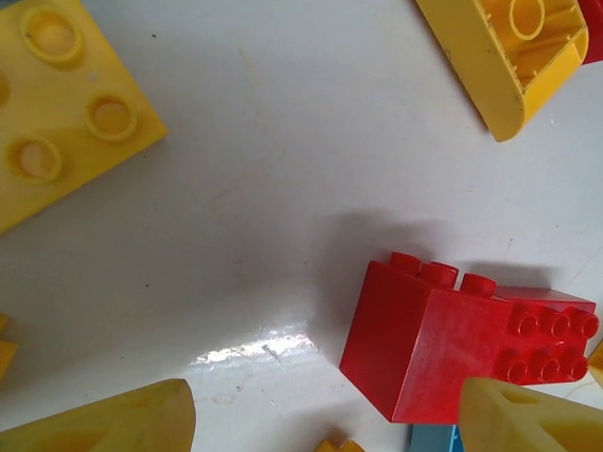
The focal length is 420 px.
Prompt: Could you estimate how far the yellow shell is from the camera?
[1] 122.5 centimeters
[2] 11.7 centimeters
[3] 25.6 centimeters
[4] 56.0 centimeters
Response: [2]

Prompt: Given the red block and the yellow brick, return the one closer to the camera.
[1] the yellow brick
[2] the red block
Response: [1]

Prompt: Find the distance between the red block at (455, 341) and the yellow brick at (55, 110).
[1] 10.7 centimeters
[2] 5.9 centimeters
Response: [1]

